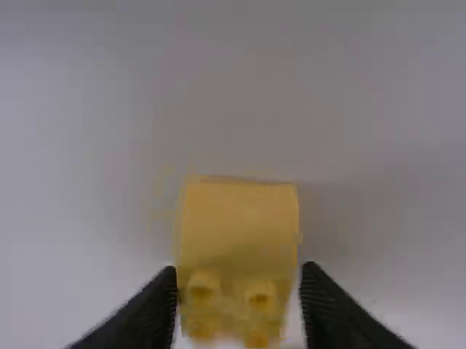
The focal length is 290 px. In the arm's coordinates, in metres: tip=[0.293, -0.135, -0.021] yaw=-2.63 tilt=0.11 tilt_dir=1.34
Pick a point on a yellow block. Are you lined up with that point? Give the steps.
Yellow block: at (239, 225)
Spot straight below the gripper: (240, 280)
Offset right in the picture ≈ 0.000 m
Offset up in the picture ≈ 0.027 m
Picture right, in the arm's axes = (cos(yaw), sin(yaw)) = (cos(-2.63), sin(-2.63)) = (-0.872, -0.490)
Picture up, in the arm's axes = (-sin(yaw), cos(yaw)) = (0.490, -0.872)
Move = offset right * picture right + offset up * picture up = 0.000 * (-0.872, -0.490) + 0.027 * (0.490, -0.872) = (0.013, -0.024) m
Target = tip + move = (0.293, -0.135) + (0.013, -0.024) = (0.306, -0.159) m
Length of the move = sqrt(0.013^2 + (-0.024)^2) = 0.027 m
Lined up (within 0.02 m)? 0.027 >= 0.02, so no
